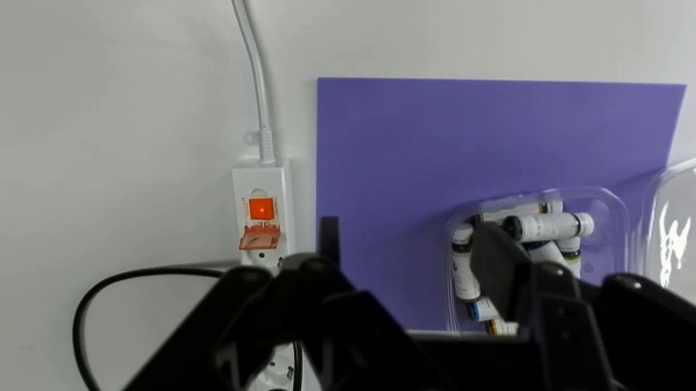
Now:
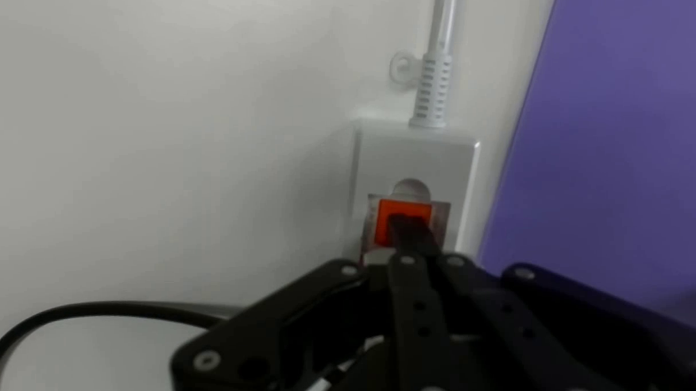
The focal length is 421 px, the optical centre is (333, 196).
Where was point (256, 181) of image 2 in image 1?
[196, 198]
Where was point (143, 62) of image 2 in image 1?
[130, 150]
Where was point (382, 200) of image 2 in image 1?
[249, 199]
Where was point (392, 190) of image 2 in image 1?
[251, 194]
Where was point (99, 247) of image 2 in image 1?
[124, 243]
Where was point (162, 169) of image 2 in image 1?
[148, 199]
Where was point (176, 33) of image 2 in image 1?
[143, 134]
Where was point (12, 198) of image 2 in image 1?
[76, 225]
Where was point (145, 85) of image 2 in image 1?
[133, 161]
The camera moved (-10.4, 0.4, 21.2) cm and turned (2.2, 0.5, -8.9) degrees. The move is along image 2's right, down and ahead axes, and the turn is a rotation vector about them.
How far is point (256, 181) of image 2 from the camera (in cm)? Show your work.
Same point in image 1: (196, 198)
Lens distortion: small
Without the rotation = (196, 198) rotated by (-2.2, -0.5, 8.9) degrees = (192, 193)
Parallax in x = 192 − 256 = -64 px
Pixels from centre = 192 − 333 = -141 px
Depth = (focal length × move right − pixels from centre × move ahead) ÷ parallax = (421 × (-10.4) − (-141) × 21.2) ÷ (-64) = (-4378.4 − (-2989.2)) ÷ (-64) = -1389.2 ÷ (-64) = 21.7 cm
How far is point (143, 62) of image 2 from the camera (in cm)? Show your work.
Same point in image 1: (130, 150)
Lens distortion: small
Without the rotation = (130, 150) rotated by (-2.2, -0.5, 8.9) degrees = (135, 135)
Parallax in y = 135 − 62 = 73 px
Pixels from centre = 135 − 196 = -61 px
Depth = (focal length × move down − pixels from centre × move ahead) ÷ parallax = (421 × 0.4 − (-61) × 21.2) ÷ 73 = (168.4 − (-1293.2)) ÷ 73 = 1461.6 ÷ 73 = 20.0 cm
